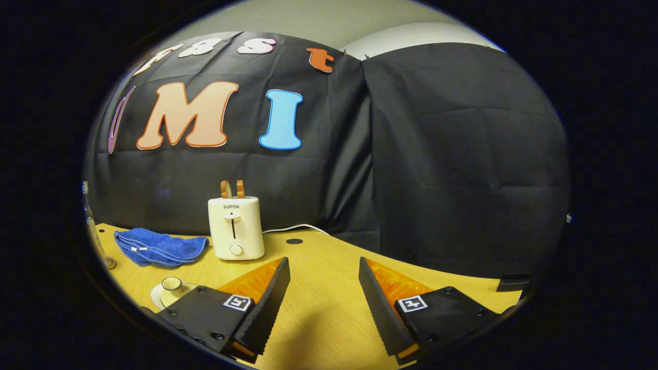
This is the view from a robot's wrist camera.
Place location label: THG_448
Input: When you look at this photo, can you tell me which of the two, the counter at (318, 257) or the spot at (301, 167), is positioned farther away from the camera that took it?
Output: In terms of distance to the camera, between the counter at (318, 257) and the spot at (301, 167) the larger belongs to the spot at (301, 167).
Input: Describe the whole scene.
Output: A fisheye view looks past two black and orange gripper jaws at a light wooden table. A white toaster with bread sticking out stands on the table beside a crumpled blue cloth, with a small white dish-like item nearer the camera. Black fabric hangs behind, decorated with colorful letters.
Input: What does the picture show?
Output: A two-jawed gripper is held over a wooden table with a white toaster and a blue cloth on it, in front of a black curtain.
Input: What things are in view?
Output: In view are a white toaster with bread, a blue cloth, a small white dish-like item, a wooden table, black fabric, colorful letters and gripper jaws.
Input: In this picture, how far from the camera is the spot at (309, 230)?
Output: Measured from the camera, the spot at (309, 230) is 698 millimetres away.
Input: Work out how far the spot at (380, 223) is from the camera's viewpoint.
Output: The camera sees the spot at (380, 223) at a depth of 750 millimetres.
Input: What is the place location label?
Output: The place location label is THG_448.
